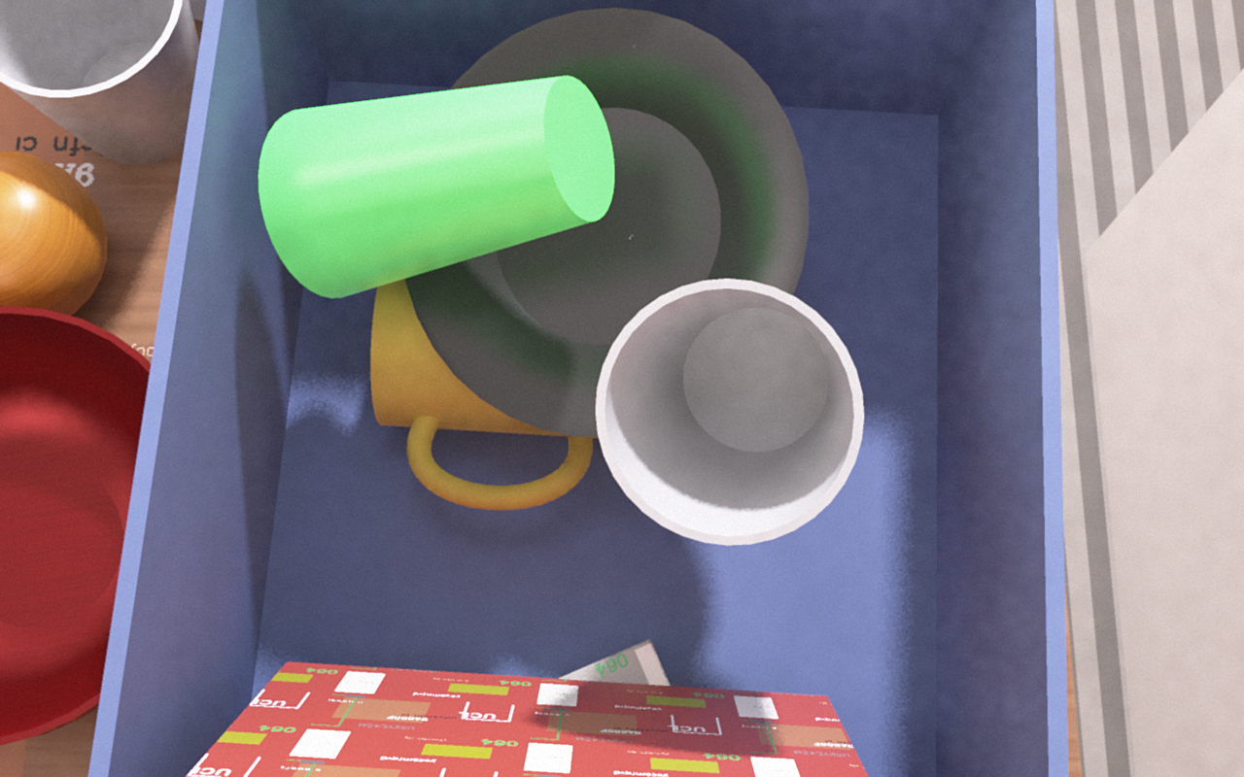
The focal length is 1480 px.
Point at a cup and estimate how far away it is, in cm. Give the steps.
Position in the image: (431, 180)
Endpoints: (262, 210), (613, 166)
Size in the image = √((613 − 262)² + (210 − 166)²) = 354 px
Actual size ≈ 12.8 cm
Depth = focal length × actual size / size in the image = 1480 × 12.8 / 354 = 53.5 cm
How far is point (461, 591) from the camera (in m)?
0.64
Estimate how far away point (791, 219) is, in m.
0.55
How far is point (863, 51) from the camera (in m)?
0.65
